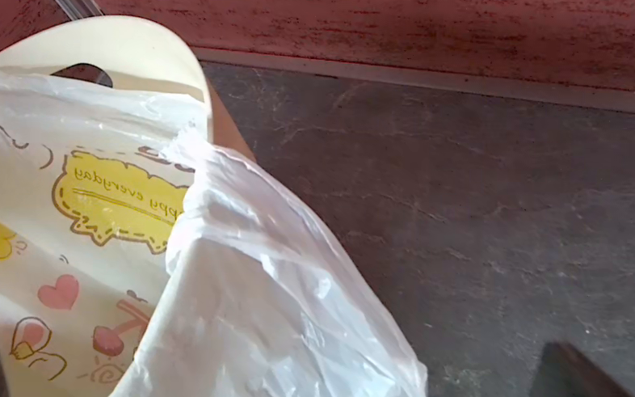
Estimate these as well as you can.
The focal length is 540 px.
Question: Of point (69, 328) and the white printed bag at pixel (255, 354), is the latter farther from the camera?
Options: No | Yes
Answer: No

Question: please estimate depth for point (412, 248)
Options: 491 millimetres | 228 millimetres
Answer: 491 millimetres

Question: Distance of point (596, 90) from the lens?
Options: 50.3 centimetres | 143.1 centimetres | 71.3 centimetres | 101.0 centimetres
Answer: 50.3 centimetres

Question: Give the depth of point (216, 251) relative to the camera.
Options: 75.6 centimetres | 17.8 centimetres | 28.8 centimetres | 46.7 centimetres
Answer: 17.8 centimetres

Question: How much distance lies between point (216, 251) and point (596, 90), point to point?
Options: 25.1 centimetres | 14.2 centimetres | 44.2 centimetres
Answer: 44.2 centimetres

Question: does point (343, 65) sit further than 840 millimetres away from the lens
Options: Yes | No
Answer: No

